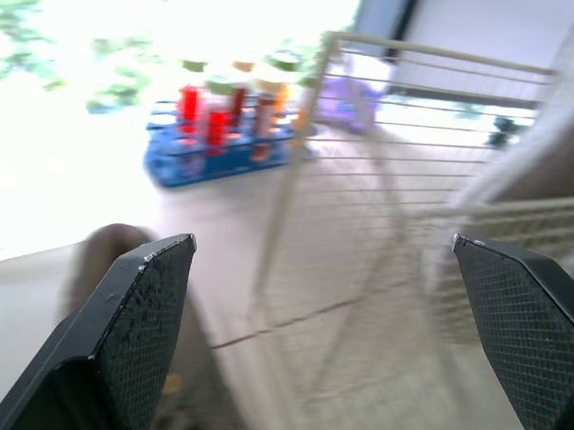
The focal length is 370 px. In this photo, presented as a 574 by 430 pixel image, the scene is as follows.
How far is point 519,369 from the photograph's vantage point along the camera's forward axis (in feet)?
0.236

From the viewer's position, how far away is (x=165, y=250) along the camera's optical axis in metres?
0.081

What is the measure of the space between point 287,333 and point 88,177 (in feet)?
0.916

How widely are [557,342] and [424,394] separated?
26.2cm

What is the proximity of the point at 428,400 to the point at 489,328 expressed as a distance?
0.242 metres

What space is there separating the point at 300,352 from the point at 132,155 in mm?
322

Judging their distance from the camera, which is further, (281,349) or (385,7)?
(385,7)

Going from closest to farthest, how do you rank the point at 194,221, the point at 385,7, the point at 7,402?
the point at 7,402 < the point at 194,221 < the point at 385,7

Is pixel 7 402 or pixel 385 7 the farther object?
pixel 385 7

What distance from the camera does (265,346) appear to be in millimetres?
297

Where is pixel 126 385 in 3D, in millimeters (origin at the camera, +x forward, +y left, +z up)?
(63, 27, -29)

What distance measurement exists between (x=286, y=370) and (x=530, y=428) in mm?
231

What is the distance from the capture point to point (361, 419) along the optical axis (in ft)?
0.862

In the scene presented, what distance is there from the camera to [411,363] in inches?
12.06

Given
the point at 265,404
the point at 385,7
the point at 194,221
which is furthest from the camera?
the point at 385,7

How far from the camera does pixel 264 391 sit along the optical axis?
26.6 cm

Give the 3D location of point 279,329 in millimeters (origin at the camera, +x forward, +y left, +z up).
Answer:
(310, 6, -95)

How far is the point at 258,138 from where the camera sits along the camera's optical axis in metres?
0.470

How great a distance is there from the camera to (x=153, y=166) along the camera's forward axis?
17.39 inches

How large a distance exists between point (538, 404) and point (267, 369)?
23.9 cm

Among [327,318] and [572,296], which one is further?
[327,318]

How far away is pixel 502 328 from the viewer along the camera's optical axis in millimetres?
78

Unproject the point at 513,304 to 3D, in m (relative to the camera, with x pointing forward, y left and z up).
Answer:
(0.075, -0.046, -0.018)
